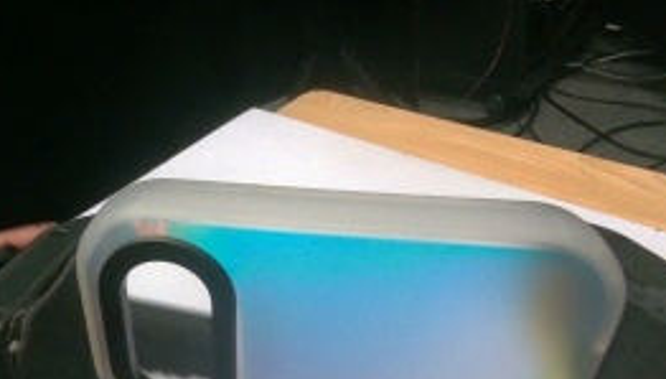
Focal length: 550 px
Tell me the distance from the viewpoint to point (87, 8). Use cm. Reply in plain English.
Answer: Its depth is about 105.1cm.
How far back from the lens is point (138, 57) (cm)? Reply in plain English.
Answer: The depth is 119.6cm.
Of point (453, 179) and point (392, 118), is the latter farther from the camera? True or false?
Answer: true
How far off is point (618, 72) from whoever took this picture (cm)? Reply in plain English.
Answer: 188.5cm from the camera.
